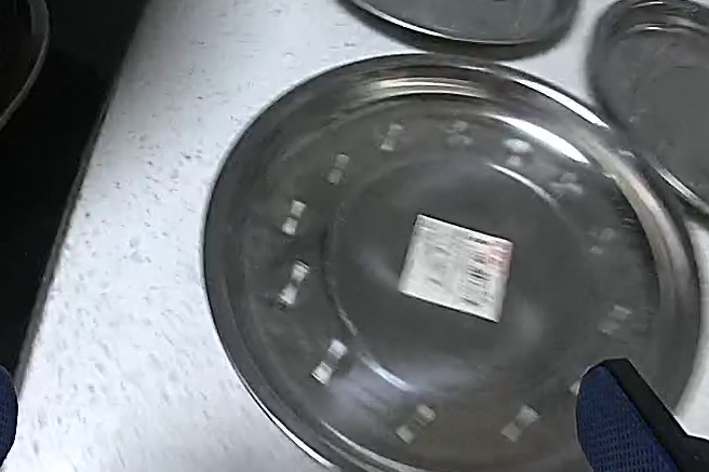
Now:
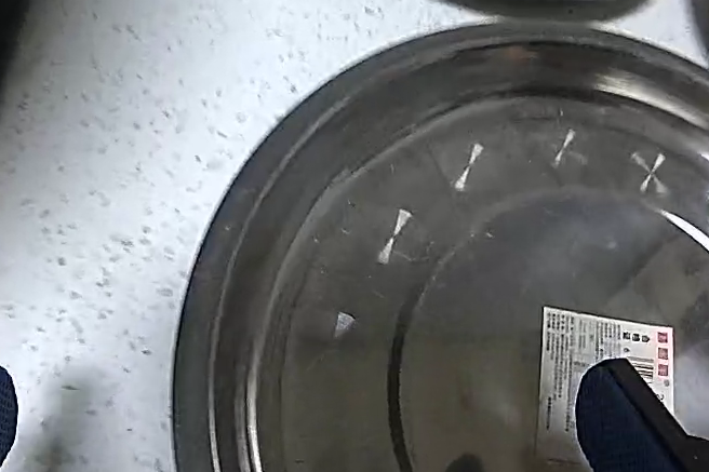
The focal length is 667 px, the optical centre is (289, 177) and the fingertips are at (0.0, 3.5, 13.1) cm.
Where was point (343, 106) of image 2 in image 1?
[312, 95]
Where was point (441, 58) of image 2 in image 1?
[378, 71]
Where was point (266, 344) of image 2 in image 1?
[254, 214]
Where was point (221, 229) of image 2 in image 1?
[235, 155]
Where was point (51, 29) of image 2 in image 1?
[150, 38]
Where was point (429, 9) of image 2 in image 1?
[388, 45]
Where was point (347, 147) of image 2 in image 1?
[314, 117]
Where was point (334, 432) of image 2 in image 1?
[287, 265]
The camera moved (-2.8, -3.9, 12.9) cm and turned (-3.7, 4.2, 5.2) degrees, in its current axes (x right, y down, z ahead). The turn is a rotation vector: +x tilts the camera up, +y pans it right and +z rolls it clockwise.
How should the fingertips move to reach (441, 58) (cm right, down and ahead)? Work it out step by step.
Same point in image 1: (378, 71)
Lens distortion: small
Corrected for the turn = (378, 71) rotated by (3.7, -4.2, -5.2) degrees = (318, 22)
Disparity in x = 318 - 441 = -123 px
Pixels from centre = 318 - 289 = 29 px
Depth = (focal length * move right - pixels from centre * move ahead) / disparity = (667 * (-2.8) - 29 * 12.9) / (-123) = (-1867.6 - 374.1) / (-123) = -2241.7 / (-123) = 18.2 cm
Right of the camera: about 4.3 cm
Down from the camera: about -3.3 cm
From the fingertips = (right, down, depth) - fingertips = (4.3, -3.3, 18.2) - (0.0, 3.5, 13.1) = (4.3, -6.8, 5.1) cm
Between the fingers? no
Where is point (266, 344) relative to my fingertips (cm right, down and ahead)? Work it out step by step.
Same point in image 1: (254, 214)
Lens distortion: small
Corrected for the turn = (254, 214) rotated by (3.7, -4.2, -5.2) degrees = (206, 176)
Disparity in y = 176 - 344 = -168 px
Pixels from centre = 176 - 177 = -1 px
Depth = (focal length * move down - pixels from centre * move ahead) / disparity = (667 * (-3.9) - (-1) * 12.9) / (-168) = (-2601.3 - (-12.9)) / (-168) = -2588.4 / (-168) = 15.4 cm
Right of the camera = (x - centre x) * depth / focal length = (266 - 289) * 15.4 / 667 = -0.5 cm
Down from the camera = (y - centre y) * depth / focal length = (344 - 177) * 15.4 / 667 = 3.9 cm
From the fingertips = (right, down, depth) - fingertips = (-0.5, 3.9, 15.4) - (0.0, 3.5, 13.1) = (-0.5, 0.4, 2.3) cm
Between the fingers? no
